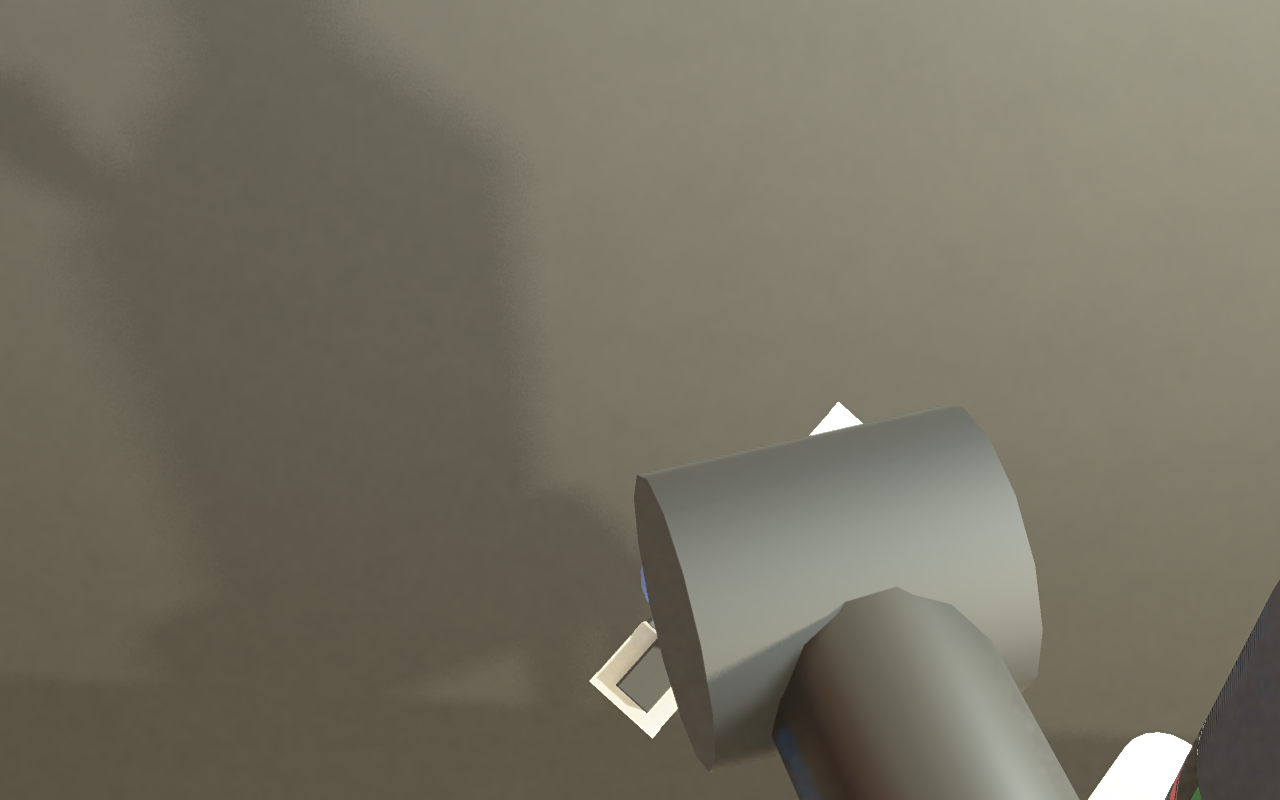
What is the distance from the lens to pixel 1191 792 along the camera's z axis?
1.866ft

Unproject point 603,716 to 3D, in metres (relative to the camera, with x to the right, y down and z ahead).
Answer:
(-0.030, 0.257, 1.503)

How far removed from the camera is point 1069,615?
132.6cm

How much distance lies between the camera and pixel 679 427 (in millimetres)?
1171

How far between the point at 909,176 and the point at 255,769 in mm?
925

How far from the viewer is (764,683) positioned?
13.31 inches

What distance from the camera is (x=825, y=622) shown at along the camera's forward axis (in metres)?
0.337

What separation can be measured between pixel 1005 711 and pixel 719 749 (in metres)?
0.054

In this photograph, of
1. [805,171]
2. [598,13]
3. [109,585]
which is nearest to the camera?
[598,13]

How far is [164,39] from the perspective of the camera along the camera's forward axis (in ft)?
3.052

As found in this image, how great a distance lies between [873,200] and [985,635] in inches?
26.26

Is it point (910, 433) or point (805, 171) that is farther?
point (805, 171)

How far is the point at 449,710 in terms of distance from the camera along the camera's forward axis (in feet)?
4.962

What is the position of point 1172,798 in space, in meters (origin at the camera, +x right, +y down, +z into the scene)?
(0.171, 0.128, 0.596)

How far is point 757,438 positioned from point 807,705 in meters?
0.843

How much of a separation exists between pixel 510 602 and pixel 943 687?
1.054m

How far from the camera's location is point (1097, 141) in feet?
3.101

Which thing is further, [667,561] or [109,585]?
[109,585]

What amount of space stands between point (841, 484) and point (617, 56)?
0.604 metres

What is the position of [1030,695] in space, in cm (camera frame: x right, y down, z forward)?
(30.1, 22.8, 142.7)

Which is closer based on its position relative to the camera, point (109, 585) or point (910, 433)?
point (910, 433)

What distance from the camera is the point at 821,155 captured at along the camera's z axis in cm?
96.6

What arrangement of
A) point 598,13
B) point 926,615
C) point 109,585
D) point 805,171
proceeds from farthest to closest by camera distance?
point 109,585 > point 805,171 > point 598,13 > point 926,615
